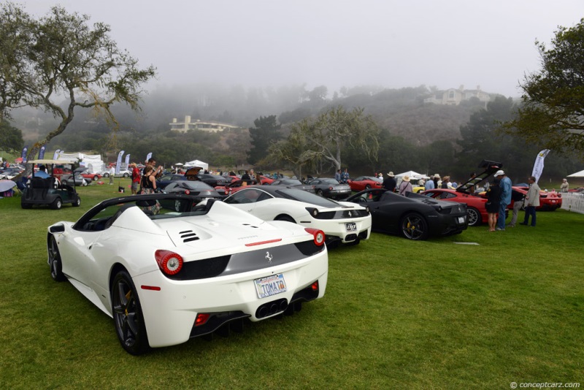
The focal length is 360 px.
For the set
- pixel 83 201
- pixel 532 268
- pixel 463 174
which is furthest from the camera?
pixel 463 174

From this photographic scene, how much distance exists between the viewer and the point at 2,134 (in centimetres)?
3944

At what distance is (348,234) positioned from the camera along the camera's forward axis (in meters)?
6.64

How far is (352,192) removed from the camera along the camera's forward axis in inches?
955

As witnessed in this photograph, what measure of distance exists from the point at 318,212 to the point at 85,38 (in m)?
19.0

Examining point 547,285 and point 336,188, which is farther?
point 336,188

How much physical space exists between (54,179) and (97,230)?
12230 millimetres

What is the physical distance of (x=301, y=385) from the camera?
2.58 meters

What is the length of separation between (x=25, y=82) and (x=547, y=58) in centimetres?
2432

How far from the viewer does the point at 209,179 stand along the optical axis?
26.2 meters

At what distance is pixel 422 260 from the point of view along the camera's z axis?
6.30m

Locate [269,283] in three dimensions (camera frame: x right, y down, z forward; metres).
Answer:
(-0.18, 0.73, 2.98)

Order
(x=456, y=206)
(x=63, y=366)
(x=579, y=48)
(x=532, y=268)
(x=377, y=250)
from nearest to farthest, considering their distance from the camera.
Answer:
(x=63, y=366) < (x=532, y=268) < (x=377, y=250) < (x=456, y=206) < (x=579, y=48)

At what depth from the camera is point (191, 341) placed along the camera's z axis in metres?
3.20

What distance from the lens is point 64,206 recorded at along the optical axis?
15.0m

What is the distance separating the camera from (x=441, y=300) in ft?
14.0

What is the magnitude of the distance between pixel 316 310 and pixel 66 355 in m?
2.30

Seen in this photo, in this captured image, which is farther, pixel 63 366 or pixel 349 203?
pixel 349 203

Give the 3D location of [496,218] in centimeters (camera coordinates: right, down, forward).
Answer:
(572, 66, 1017)

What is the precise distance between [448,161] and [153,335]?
6677 cm

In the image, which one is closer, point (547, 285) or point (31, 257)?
point (547, 285)

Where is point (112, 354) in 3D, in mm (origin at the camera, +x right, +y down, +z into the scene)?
(-1485, 1316, 2996)

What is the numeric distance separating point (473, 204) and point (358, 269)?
7.06 m
